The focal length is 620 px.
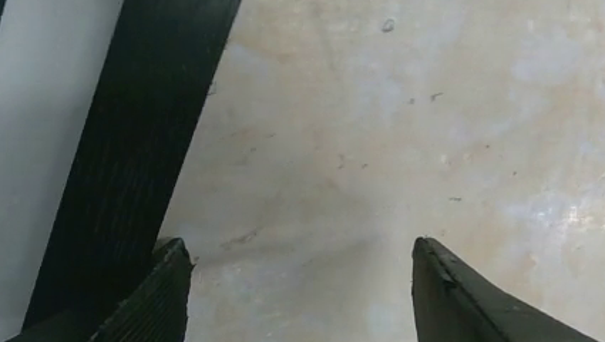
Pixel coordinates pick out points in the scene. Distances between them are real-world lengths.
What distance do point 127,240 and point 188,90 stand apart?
39 mm

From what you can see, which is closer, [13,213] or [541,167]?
[13,213]

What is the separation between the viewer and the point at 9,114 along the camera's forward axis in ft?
0.428

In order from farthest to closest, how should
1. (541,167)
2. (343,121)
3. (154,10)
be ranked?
(541,167), (343,121), (154,10)

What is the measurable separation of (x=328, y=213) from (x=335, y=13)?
0.166 ft

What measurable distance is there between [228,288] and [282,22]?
0.227ft

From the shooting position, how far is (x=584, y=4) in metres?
0.162

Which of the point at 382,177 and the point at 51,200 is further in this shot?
the point at 382,177

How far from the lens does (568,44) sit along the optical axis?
165mm

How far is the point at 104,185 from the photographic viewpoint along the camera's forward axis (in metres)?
0.141

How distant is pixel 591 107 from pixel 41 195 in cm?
14.7

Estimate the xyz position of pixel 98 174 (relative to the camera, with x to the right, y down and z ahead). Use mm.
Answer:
(-46, 1, 139)

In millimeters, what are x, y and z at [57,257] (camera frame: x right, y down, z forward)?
(-57, 20, 143)

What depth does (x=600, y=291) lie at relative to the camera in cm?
19.8

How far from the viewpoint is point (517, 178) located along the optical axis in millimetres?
174

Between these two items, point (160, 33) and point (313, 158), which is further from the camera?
point (313, 158)

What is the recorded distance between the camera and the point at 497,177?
6.79 inches

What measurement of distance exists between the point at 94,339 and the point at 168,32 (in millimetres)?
72

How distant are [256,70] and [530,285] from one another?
0.359 ft

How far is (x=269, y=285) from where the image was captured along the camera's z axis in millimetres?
164

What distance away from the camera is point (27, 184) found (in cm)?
13.6

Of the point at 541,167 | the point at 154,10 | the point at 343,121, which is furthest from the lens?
the point at 541,167

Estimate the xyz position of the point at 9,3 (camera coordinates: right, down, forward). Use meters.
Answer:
(-0.059, -0.034, 0.124)
